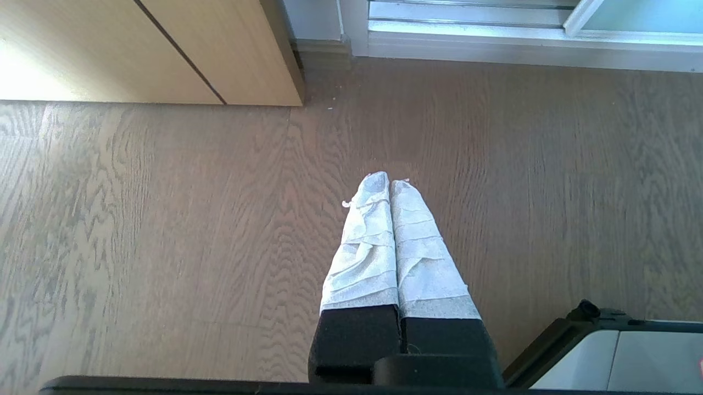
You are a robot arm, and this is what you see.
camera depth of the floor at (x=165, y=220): 26.4 inches.
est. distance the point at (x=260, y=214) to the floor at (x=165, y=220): 7.0 inches.
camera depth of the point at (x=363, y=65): 28.6 inches.
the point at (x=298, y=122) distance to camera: 27.7 inches.
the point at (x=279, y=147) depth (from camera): 27.3 inches.
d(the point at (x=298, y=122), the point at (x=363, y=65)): 7.0 inches.
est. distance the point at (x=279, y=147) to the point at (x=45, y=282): 19.3 inches.
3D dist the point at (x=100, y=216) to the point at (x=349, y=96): 20.8 inches.
